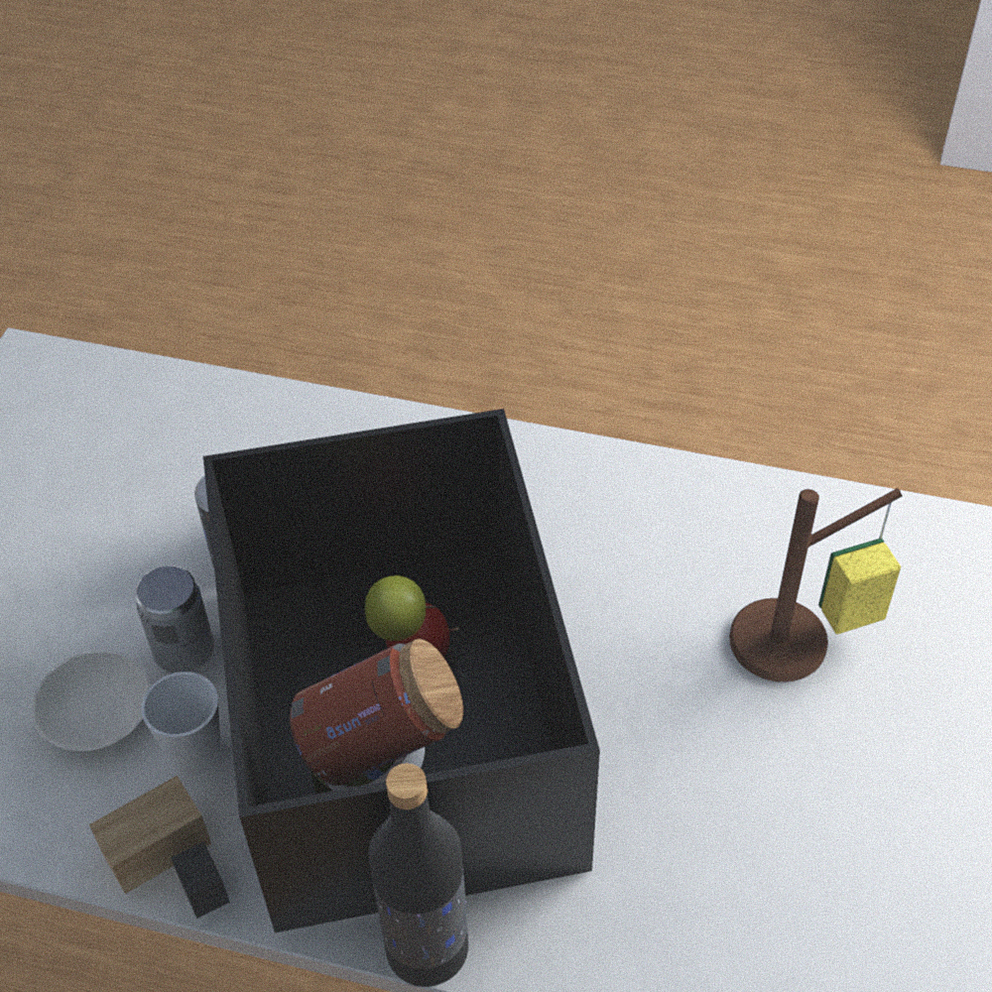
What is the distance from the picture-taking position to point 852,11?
12.340ft

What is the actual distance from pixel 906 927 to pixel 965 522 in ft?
1.632

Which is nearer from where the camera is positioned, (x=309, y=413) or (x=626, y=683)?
(x=626, y=683)

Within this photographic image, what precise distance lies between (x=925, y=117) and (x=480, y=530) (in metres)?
2.272

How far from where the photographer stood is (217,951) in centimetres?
222.2

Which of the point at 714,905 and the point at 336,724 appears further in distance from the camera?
the point at 714,905

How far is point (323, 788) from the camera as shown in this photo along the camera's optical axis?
1391 mm

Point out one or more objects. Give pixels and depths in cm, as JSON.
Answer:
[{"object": "jar", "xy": [375, 712], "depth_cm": 127.4}]

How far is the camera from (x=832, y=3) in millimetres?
3786

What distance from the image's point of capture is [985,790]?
1482 millimetres

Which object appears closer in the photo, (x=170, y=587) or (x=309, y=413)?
(x=170, y=587)

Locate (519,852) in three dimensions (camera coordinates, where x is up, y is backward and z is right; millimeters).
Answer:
(-322, -1376, 21)

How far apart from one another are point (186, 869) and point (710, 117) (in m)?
2.546

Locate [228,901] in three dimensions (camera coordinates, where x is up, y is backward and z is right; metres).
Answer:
(-0.377, -1.418, -0.249)

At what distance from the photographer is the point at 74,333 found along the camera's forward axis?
3.070m

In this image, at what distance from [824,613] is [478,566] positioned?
37.3cm

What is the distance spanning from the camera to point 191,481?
5.764 ft

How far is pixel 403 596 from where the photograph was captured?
1.483m
